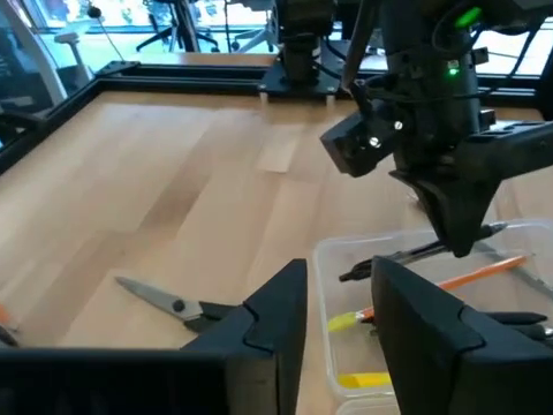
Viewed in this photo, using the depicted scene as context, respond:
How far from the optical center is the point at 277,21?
531 millimetres

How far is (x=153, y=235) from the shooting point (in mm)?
411

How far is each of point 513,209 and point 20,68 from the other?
5.703 ft

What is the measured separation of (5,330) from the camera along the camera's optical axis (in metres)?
0.336

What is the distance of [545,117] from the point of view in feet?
1.678

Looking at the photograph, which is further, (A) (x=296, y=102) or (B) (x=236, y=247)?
(A) (x=296, y=102)

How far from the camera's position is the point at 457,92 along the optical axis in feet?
0.777

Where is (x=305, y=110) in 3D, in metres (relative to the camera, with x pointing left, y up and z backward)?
(-0.047, 0.152, -0.584)

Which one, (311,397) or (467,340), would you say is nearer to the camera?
(467,340)

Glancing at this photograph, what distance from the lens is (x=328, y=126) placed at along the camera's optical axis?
54.3cm

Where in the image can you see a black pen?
[407,256]

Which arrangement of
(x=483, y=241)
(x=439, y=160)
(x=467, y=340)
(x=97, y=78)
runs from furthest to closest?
1. (x=97, y=78)
2. (x=483, y=241)
3. (x=439, y=160)
4. (x=467, y=340)

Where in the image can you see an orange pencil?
(476, 274)

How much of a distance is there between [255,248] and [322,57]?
0.373m

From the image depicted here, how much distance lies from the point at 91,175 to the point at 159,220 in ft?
0.481

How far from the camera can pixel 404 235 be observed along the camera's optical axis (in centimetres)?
37.7

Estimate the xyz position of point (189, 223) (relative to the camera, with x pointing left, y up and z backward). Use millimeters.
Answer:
(96, -17, -421)

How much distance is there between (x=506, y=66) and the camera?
1.929 feet

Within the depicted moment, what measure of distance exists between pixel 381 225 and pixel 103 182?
1.161 feet
